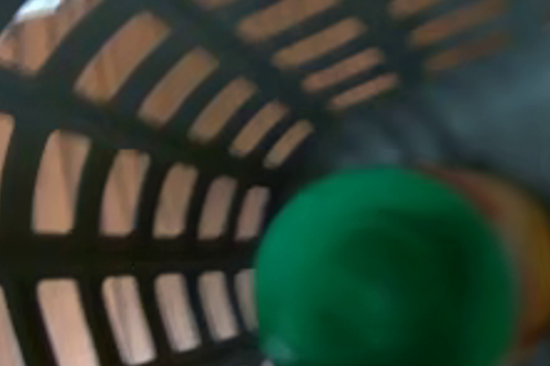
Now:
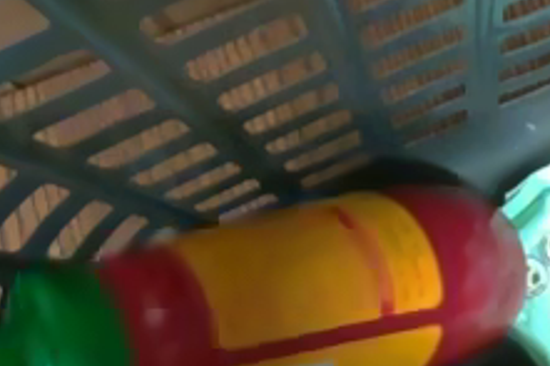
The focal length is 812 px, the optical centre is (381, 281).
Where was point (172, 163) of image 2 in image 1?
[285, 10]
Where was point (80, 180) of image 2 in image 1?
[180, 16]
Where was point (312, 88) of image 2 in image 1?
out of view
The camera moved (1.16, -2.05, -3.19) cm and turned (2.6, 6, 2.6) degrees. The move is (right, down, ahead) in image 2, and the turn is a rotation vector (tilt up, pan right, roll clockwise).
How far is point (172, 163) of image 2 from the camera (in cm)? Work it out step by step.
In image 1: (285, 10)
Lens distortion: small
With the camera's turn undone = (285, 10) rotated by (-2.6, -6, -2.6) degrees = (188, 52)
Disparity in y = 52 - 163 = -111 px
Pixels from centre = 52 - 281 = -229 px
Depth = (focal length * move down - pixels from centre * move ahead) / disparity = (812 * (-2.05) - (-229) * (-3.19)) / (-111) = (-1664.6 - 730.51) / (-111) = -2395.11 / (-111) = 21.6 cm
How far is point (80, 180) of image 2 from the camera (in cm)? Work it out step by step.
In image 1: (180, 16)
Lens distortion: small
With the camera's turn undone = (180, 16) rotated by (-2.6, -6, -2.6) degrees = (79, 60)
Disparity in y = 60 - 180 = -120 px
Pixels from centre = 60 - 281 = -221 px
Depth = (focal length * move down - pixels from centre * move ahead) / disparity = (812 * (-2.05) - (-221) * (-3.19)) / (-120) = (-1664.6 - 704.99) / (-120) = -2369.59 / (-120) = 19.7 cm
